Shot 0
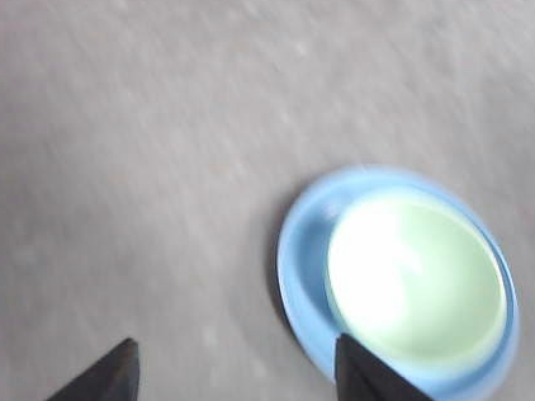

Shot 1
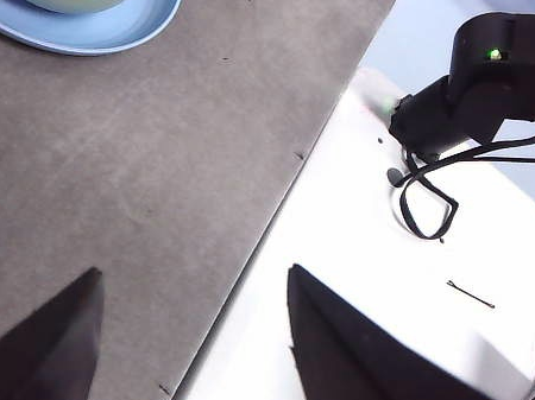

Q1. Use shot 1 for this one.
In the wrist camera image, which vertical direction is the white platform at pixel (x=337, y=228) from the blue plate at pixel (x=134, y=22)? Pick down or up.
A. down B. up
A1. A. down

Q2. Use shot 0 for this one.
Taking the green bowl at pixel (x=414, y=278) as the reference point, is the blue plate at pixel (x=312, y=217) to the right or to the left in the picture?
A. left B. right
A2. A. left

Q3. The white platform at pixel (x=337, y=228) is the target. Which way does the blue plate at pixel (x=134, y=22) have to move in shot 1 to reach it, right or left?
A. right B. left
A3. A. right

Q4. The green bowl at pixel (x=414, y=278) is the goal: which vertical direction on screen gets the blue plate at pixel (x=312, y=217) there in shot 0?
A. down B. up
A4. A. down

